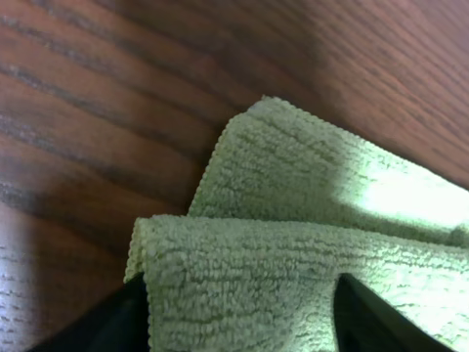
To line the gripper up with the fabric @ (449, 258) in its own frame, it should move 3.6 inches to the right and 0.8 inches down.
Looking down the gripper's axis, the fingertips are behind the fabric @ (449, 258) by 1.5 inches.
